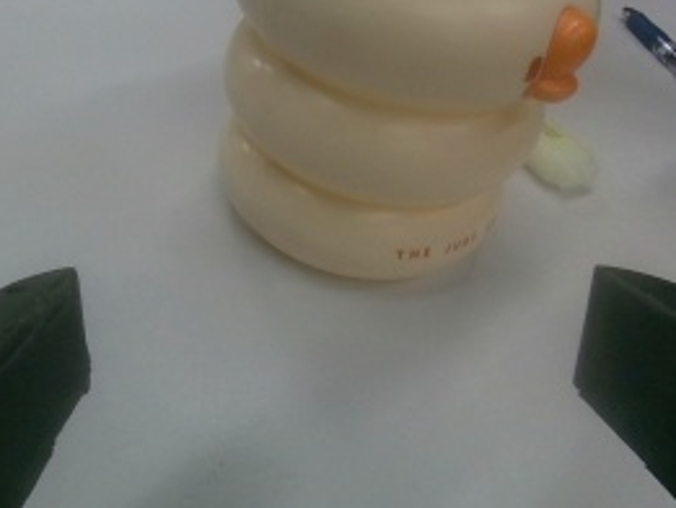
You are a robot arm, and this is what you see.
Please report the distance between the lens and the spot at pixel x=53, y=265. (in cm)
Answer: 17.1cm or so.
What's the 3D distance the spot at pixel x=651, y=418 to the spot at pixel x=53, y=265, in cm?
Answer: 16.2cm or so.
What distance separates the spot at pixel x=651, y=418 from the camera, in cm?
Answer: Roughly 8.3cm.
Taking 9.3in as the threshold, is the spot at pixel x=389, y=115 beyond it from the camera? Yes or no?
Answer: No.
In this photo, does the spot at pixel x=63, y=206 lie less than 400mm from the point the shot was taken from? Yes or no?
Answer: Yes.
